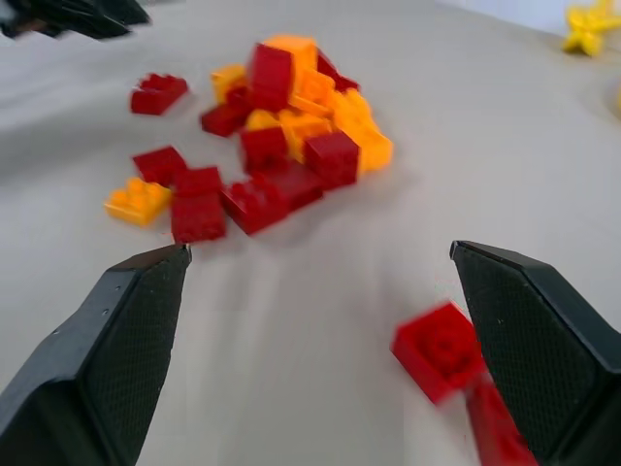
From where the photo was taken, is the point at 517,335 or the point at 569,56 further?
the point at 569,56

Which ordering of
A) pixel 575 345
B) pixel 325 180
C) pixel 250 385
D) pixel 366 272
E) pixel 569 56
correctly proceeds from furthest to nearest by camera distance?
pixel 569 56, pixel 325 180, pixel 366 272, pixel 250 385, pixel 575 345

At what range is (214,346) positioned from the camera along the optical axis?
0.181 meters

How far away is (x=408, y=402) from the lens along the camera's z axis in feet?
0.531

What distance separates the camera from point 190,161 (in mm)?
296

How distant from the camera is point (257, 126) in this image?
293mm

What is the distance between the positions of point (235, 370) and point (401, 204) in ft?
0.512

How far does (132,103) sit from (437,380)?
13.33 inches

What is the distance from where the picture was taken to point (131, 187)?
0.813 feet

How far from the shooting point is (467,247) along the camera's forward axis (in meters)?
0.098

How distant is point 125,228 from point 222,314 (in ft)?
0.313

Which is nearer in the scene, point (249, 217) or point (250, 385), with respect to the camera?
point (250, 385)

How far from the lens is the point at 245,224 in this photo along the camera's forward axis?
0.767 feet

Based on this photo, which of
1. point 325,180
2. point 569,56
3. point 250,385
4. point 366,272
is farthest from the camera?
point 569,56

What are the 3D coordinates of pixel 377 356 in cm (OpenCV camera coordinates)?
(3.4, 5.8, 17.7)

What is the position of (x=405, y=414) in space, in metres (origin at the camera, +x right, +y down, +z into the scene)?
(0.042, 0.076, 0.158)

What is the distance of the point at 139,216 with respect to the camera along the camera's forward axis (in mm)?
237

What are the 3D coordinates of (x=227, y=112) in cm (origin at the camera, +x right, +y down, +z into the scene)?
(-6.5, -10.2, 32.5)

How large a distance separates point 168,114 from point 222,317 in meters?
0.238

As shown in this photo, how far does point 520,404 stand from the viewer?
0.073 m

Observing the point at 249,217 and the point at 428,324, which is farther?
the point at 249,217

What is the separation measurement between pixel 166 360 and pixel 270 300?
120 mm
